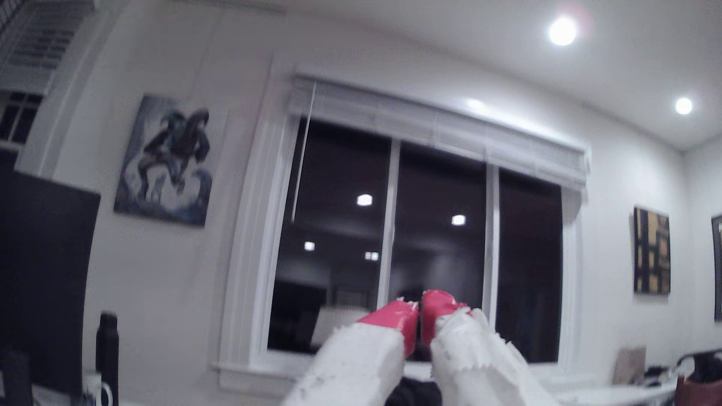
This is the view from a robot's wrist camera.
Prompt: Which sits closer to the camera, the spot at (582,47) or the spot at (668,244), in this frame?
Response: spot at (582,47)

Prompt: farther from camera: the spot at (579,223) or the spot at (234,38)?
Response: spot at (579,223)

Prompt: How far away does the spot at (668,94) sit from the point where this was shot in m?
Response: 1.47

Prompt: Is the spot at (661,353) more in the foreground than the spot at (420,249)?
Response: No

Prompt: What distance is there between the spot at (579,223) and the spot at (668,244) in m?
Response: 0.63

